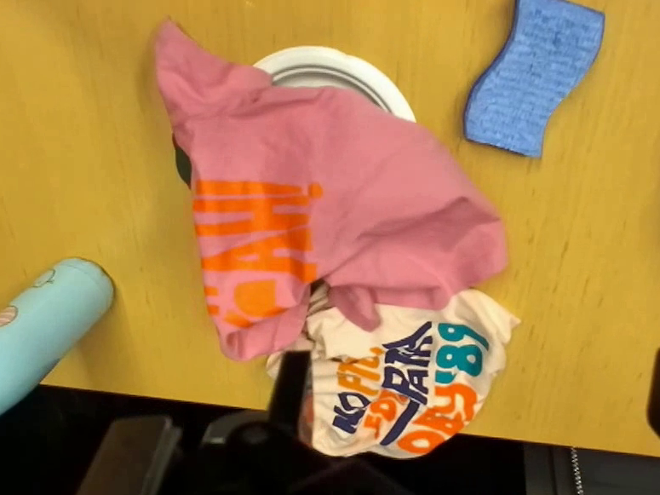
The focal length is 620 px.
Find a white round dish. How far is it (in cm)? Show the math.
Pixel: (374, 79)
Edges: (265, 56), (401, 93)
Apparent size = sqrt((401 - 265)^2 + (93 - 56)^2) = 141 px
Real size: about 11.4 cm
Distance = focal length * real size / apparent size = 620 * 11.4 / 141 = 50.1 cm
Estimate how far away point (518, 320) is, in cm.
59.1
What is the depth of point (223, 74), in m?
0.49
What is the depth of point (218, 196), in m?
0.50
